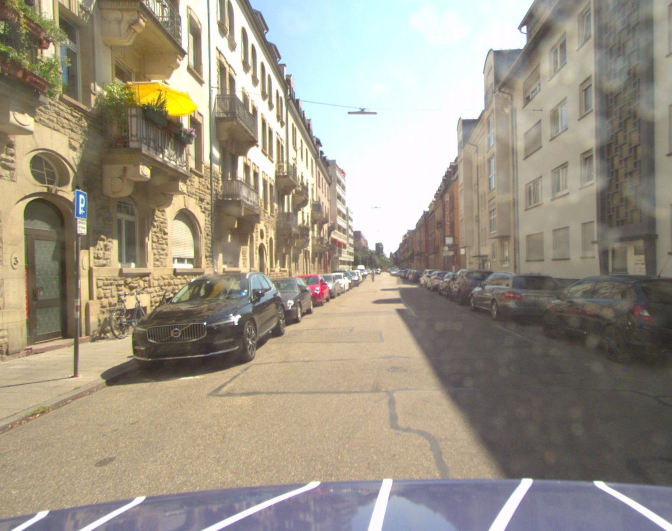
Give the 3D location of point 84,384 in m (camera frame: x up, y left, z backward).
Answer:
(-1.90, 3.93, -7.11)

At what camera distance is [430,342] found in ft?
29.0

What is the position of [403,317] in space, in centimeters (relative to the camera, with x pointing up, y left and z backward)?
(-172, -229, -1335)

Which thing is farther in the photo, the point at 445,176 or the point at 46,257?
the point at 445,176

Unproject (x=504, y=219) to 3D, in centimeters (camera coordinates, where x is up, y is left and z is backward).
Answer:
(280, -1048, -2418)

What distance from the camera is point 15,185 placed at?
847cm

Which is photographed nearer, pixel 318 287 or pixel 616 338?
pixel 616 338

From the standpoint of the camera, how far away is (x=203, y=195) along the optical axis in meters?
16.8

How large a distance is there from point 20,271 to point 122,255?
3444 millimetres

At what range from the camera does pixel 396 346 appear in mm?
8505

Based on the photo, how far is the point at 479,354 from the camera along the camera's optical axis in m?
7.46

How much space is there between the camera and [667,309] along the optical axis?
227 inches

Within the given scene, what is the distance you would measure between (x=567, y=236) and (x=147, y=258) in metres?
16.1

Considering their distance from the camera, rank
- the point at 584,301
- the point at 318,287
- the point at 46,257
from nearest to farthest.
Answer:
the point at 584,301, the point at 46,257, the point at 318,287

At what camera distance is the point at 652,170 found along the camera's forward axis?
11078 millimetres

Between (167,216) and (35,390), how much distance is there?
8.02m

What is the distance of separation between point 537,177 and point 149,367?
19469mm

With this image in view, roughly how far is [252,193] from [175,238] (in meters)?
6.02

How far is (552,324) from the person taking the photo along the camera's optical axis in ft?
27.8

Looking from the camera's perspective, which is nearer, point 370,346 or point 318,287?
point 370,346

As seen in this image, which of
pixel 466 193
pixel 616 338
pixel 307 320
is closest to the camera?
pixel 616 338

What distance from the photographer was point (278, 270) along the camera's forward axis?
93.7 ft

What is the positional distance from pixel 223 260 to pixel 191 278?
11.6ft
